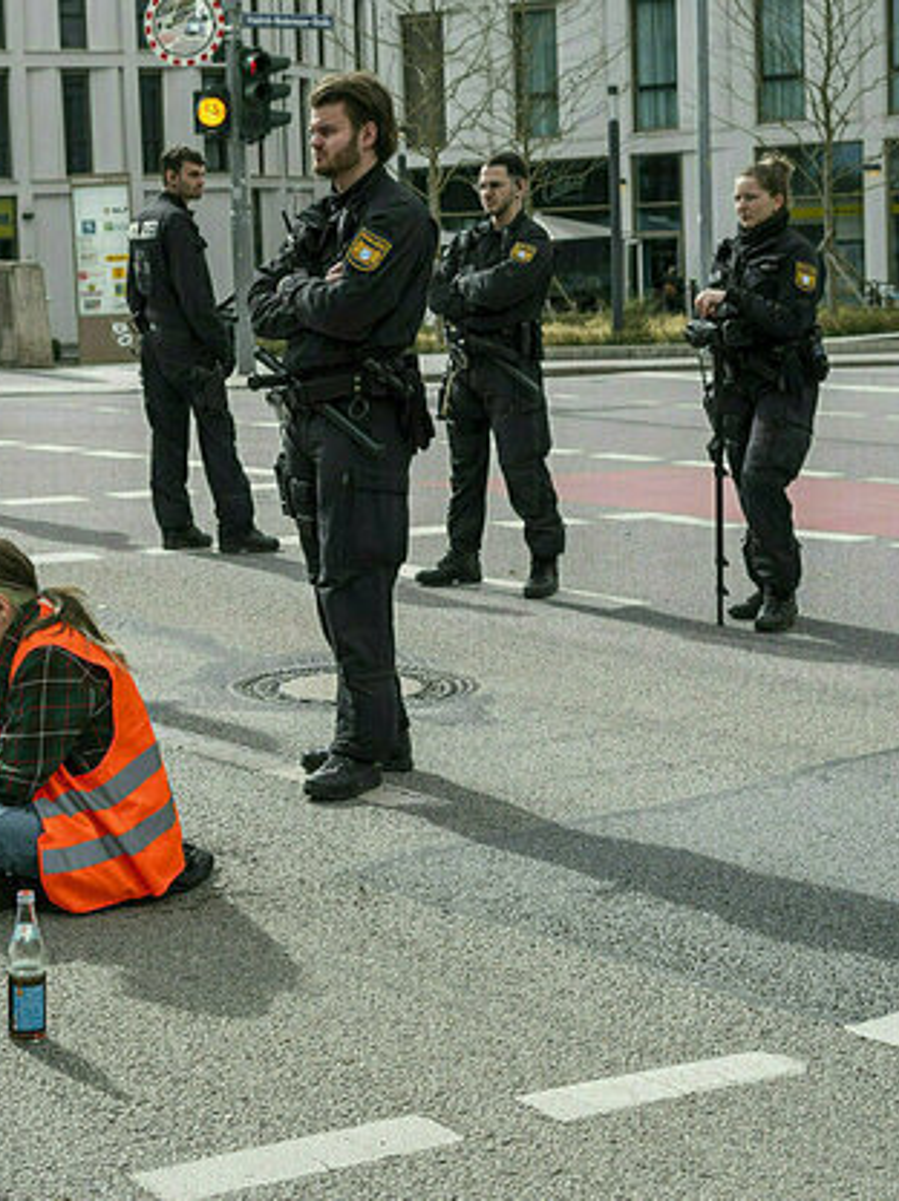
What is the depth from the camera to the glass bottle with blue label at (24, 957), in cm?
537.5
